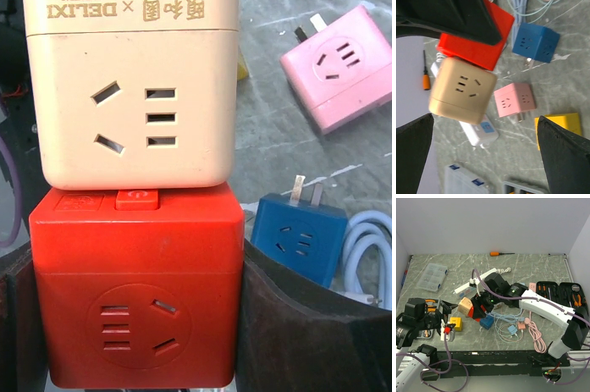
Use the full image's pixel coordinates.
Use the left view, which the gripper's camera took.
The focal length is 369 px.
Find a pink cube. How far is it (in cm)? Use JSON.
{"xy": [344, 66], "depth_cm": 23.7}
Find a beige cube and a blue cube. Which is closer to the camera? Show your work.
Beige cube: at (131, 87), depth ≈ 9.5 cm
Blue cube: at (298, 240), depth ≈ 25.4 cm
Compare the depths: 9.5 < 25.4
Answer: beige cube
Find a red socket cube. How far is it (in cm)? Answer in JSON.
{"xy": [136, 300], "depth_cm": 10.1}
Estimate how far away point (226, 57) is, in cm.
9.5
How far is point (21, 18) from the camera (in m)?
0.408
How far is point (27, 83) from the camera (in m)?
0.405
